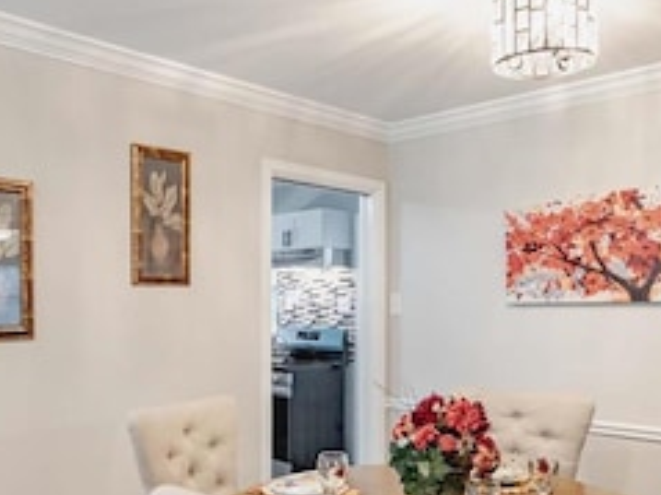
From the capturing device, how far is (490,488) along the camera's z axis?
6.65 feet

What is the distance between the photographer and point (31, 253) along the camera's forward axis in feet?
9.41

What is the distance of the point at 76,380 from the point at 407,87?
2059mm

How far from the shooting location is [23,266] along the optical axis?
2.84 meters

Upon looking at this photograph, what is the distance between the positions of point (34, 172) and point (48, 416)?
0.94m

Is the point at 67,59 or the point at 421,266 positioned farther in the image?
the point at 421,266

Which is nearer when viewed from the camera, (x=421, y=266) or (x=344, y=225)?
(x=421, y=266)

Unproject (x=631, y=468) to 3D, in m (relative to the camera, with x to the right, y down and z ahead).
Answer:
(1.37, 1.02, 3.40)

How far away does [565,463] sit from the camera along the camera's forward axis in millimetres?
2863

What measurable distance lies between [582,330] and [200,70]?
215cm

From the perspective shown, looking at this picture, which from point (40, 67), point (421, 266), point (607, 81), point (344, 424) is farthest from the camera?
point (344, 424)

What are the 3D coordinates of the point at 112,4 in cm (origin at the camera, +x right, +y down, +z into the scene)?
(-78, -85, 274)

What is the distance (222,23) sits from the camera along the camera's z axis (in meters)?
2.93

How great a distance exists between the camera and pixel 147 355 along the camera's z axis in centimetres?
325

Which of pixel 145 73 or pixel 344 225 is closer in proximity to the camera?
pixel 145 73

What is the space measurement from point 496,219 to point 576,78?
2.57 ft

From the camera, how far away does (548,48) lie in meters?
2.16

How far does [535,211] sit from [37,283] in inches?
92.8

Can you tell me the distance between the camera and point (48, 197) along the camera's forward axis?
295 cm

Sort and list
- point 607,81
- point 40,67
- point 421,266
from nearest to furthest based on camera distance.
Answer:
point 40,67, point 607,81, point 421,266

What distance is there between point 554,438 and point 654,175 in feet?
4.32

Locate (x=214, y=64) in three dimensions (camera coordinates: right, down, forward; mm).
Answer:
(-520, -792, 3426)

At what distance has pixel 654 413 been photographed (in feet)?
11.1
